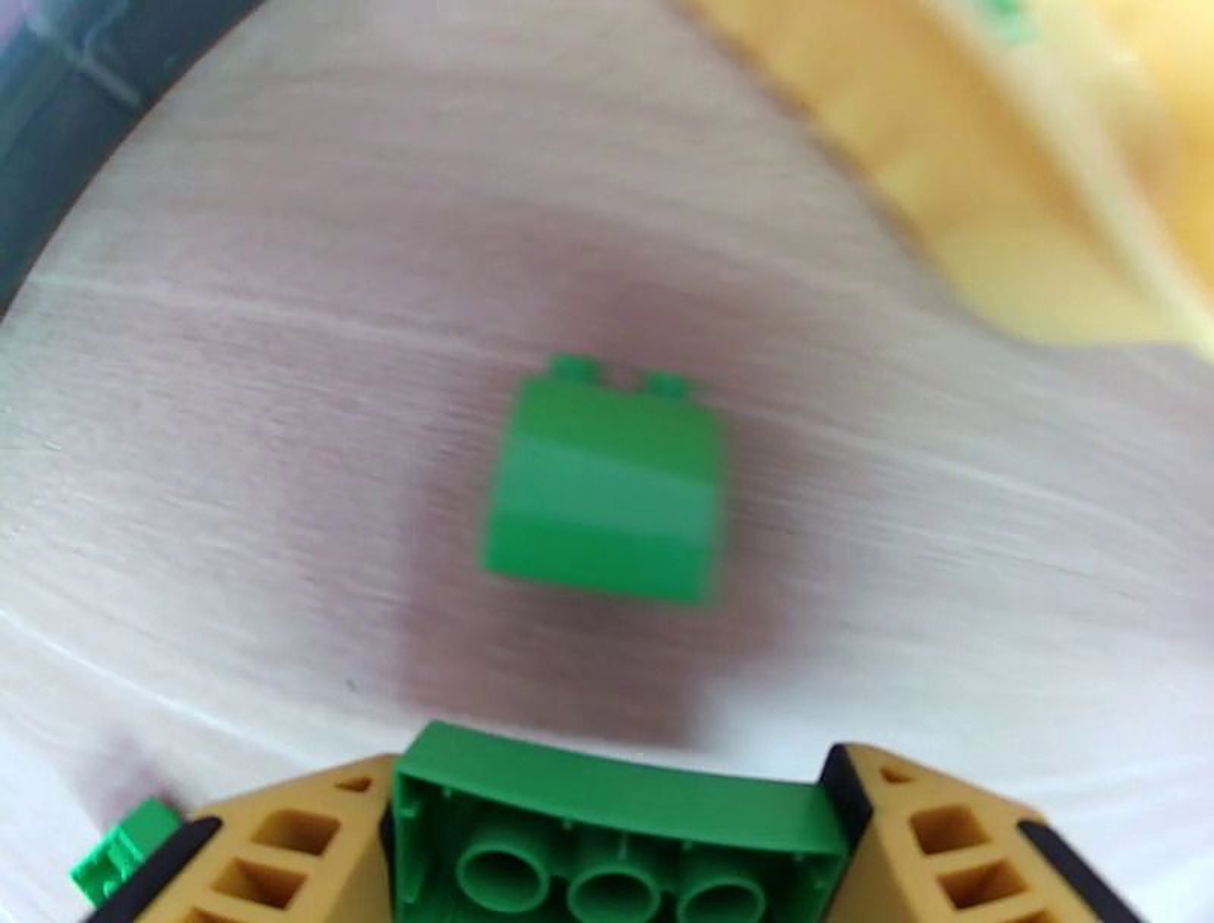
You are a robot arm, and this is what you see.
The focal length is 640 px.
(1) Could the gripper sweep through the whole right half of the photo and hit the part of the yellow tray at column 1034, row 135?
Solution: Yes.
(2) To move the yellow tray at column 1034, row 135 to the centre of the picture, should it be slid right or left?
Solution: Left.
